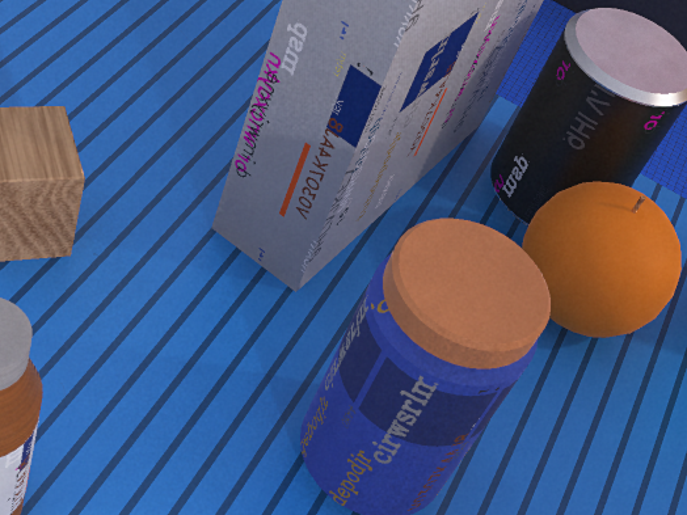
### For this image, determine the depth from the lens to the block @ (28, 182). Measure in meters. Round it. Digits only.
0.50

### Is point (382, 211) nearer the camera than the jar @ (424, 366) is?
No

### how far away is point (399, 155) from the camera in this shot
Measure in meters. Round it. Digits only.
0.57

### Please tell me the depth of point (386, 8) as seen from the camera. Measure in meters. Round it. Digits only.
0.45

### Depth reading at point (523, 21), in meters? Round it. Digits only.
0.62

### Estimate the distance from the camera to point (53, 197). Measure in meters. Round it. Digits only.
0.51

